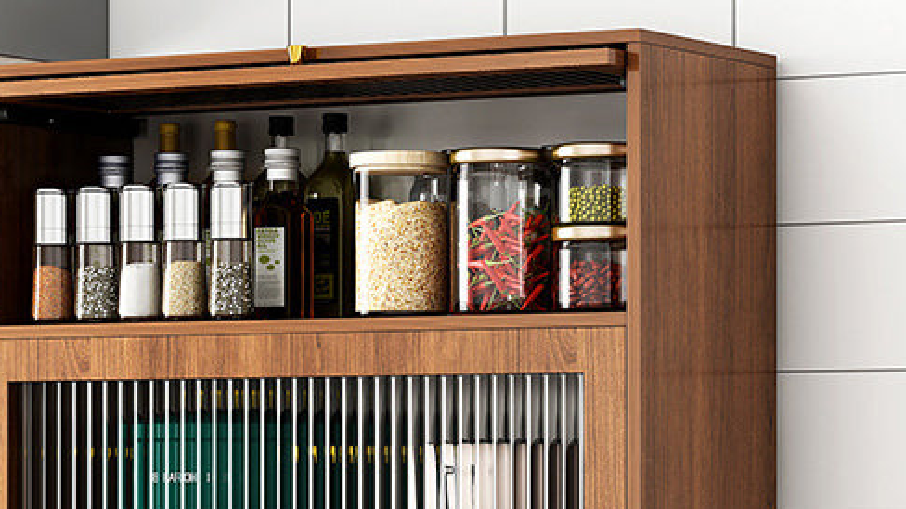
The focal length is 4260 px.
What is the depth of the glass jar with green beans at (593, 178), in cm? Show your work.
Edge pixels: (589, 142), (589, 224)
Real size: about 11.4 cm
Apparent size = 224 - 142 = 82 px
Distance from the camera = focal length * real size / apparent size = 4260 * 11.4 / 82 = 592.2 cm
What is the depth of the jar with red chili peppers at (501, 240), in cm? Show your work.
Edge pixels: (501, 147), (502, 312)
Real size: about 23.2 cm
Apparent size = sqrt((502 - 501)^2 + (312 - 147)^2) = 165 px
Distance from the camera = focal length * real size / apparent size = 4260 * 23.2 / 165 = 599.0 cm
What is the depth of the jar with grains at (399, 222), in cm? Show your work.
Edge pixels: (399, 150), (401, 313)
Real size: about 23.3 cm
Apparent size = sqrt((401 - 399)^2 + (313 - 150)^2) = 163 px
Distance from the camera = focal length * real size / apparent size = 4260 * 23.3 / 163 = 608.9 cm
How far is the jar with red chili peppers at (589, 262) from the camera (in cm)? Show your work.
Edge pixels: (586, 224), (586, 310)
Real size: about 11.9 cm
Apparent size = 310 - 224 = 86 px
Distance from the camera = focal length * real size / apparent size = 4260 * 11.9 / 86 = 589.5 cm
